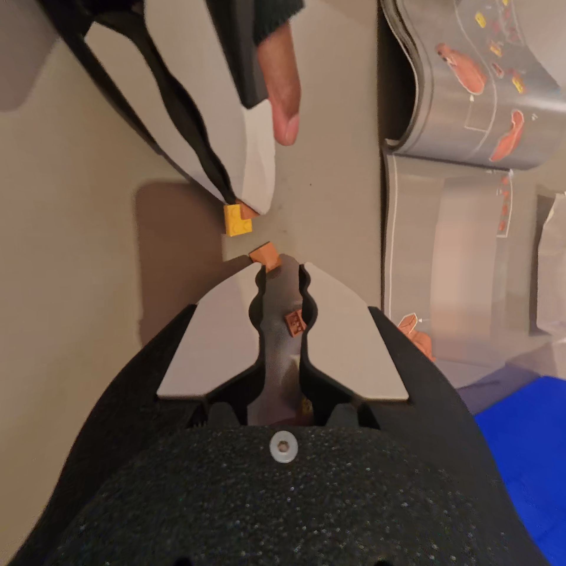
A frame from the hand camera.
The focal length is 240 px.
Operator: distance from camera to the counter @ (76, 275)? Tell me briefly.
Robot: The depth of the counter @ (76, 275) is 132 mm.
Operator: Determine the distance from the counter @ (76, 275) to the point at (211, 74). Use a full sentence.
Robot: A straight line from the counter @ (76, 275) to the point at (211, 74) would be 124 mm long.
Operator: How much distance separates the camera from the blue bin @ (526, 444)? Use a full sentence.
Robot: The camera sees the blue bin @ (526, 444) at a depth of 168 mm.
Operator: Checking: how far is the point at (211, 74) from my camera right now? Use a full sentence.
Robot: The picture puts the point at (211, 74) at a depth of 82 mm.
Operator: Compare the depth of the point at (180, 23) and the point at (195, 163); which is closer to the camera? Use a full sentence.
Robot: Checking the point at (180, 23) against the point at (195, 163), the one with less depth is the point at (180, 23).
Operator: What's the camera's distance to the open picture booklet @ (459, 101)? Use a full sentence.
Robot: Along the camera's viewing axis, the open picture booklet @ (459, 101) is 148 mm out.
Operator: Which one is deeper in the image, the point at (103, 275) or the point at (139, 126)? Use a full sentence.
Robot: In terms of distance to the camera, between the point at (139, 126) and the point at (103, 275) the larger belongs to the point at (103, 275).
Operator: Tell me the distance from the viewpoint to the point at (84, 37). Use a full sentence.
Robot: The estimated depth of the point at (84, 37) from the camera is 93 mm.
